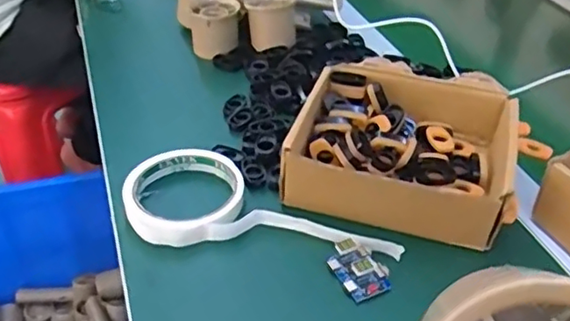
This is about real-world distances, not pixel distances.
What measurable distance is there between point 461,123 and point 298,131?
16.3 cm

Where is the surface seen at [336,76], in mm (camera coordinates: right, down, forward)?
(45, -74, 526)

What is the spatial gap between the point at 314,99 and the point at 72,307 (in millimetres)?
799

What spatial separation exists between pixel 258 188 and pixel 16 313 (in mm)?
839

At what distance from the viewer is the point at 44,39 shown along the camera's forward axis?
998 mm

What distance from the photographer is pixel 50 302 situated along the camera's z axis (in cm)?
110.5

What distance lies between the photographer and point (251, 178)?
1.608 ft

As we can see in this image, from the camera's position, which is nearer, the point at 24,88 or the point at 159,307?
the point at 159,307

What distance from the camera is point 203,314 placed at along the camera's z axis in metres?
0.456

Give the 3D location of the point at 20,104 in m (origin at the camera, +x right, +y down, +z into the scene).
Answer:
(-0.474, -0.100, 1.063)

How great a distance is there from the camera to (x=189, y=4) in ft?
2.128

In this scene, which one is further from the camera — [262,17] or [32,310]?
[32,310]

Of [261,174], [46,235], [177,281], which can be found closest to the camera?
[177,281]

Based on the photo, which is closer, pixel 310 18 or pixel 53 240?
pixel 310 18

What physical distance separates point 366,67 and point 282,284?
204 millimetres

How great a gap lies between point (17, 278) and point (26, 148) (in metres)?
0.259

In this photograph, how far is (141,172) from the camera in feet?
1.558

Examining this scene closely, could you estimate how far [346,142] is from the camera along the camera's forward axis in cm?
49.1

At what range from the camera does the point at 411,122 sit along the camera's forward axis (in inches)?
20.98

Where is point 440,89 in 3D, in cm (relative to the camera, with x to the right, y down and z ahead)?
(13.6, -6.3, 52.0)

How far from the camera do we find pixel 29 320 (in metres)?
1.098

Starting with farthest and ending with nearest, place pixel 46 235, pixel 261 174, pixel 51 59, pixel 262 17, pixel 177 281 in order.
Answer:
pixel 46 235, pixel 51 59, pixel 262 17, pixel 261 174, pixel 177 281

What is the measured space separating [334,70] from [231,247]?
0.187m
